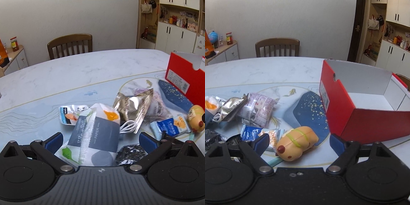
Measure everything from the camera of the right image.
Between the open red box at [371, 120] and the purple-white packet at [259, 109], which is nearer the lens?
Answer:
open red box
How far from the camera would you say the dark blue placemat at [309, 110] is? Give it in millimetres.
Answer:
305
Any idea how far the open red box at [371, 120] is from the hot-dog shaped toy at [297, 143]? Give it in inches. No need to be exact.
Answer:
5
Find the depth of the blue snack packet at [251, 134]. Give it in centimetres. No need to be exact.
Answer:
21
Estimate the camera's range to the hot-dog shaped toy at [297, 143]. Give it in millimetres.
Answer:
176
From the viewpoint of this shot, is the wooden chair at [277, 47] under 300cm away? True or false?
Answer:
true
